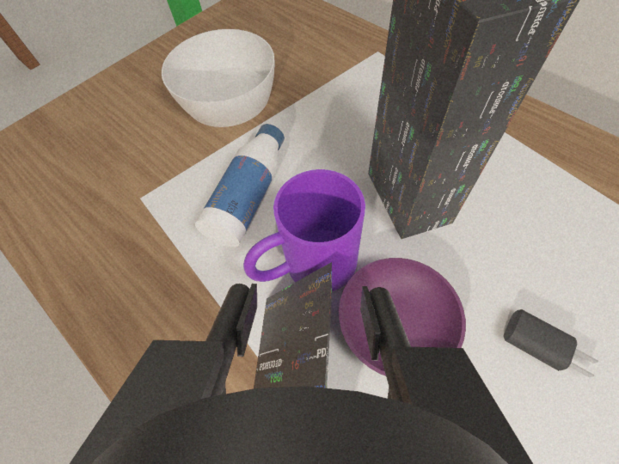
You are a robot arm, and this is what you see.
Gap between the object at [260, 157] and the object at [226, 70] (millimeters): 37
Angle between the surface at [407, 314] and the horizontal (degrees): 0
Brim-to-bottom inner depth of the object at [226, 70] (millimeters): 46
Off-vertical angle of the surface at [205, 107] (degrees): 8
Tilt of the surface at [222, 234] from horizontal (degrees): 90
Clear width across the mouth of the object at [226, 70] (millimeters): 133
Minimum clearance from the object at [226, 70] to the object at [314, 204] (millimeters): 165
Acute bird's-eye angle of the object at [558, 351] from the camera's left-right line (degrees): 34
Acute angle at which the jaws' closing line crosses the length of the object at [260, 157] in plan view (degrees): 71
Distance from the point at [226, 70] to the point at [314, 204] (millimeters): 288
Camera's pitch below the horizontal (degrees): 61
